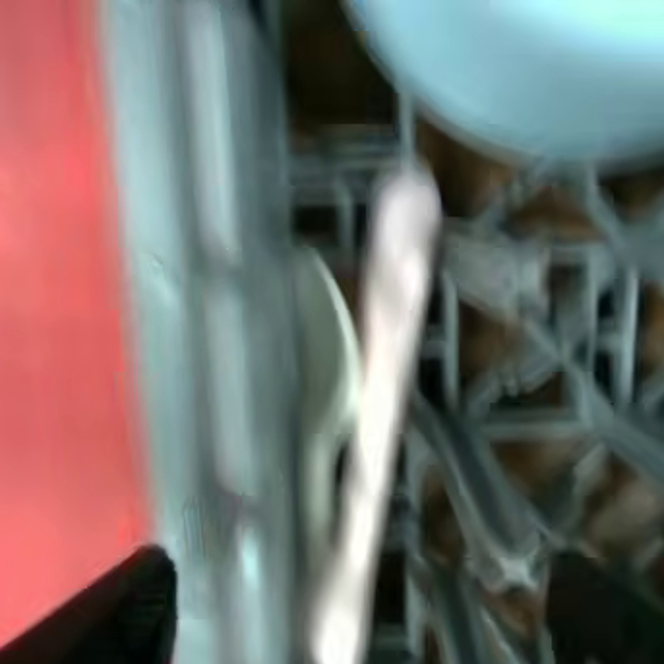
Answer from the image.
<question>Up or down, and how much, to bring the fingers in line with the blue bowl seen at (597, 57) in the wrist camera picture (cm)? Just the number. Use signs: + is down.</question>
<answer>-7.2</answer>
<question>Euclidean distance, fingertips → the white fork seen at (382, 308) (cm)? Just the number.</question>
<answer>8.1</answer>
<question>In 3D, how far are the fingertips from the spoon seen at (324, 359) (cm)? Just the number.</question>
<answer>8.0</answer>
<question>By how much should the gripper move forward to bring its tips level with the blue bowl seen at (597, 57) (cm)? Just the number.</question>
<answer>4.1</answer>
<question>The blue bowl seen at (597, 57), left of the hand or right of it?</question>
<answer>right</answer>
